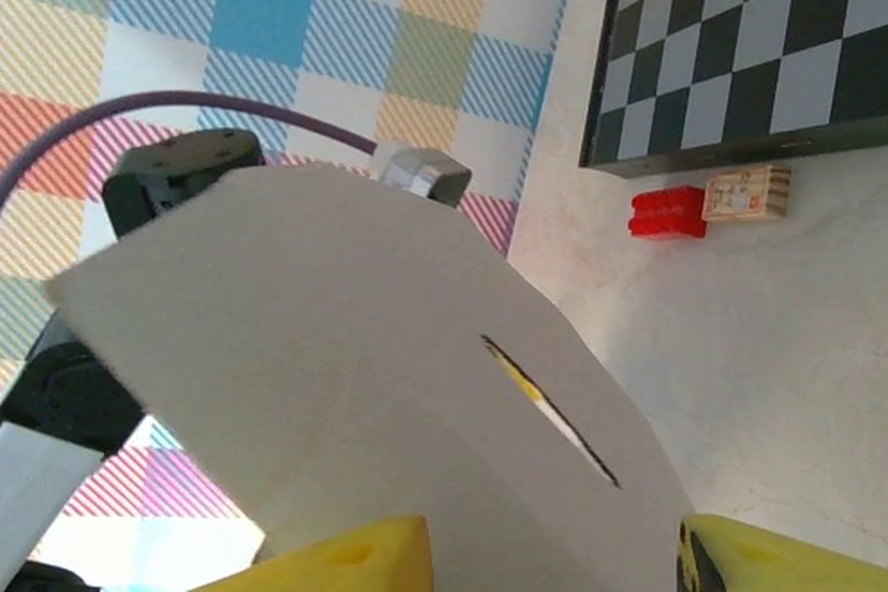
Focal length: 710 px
| forward fingertip travel left to the little red block | 378 millimetres |
| the little red block left/right of gripper | Right |
| the white paper box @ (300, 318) horizontal side vs hand | Left |
| the white paper box forward distance from tips along the tool axis | 20 millimetres |
| hand-cam up/down offset from the gripper axis to the white paper box | 24 millimetres up |
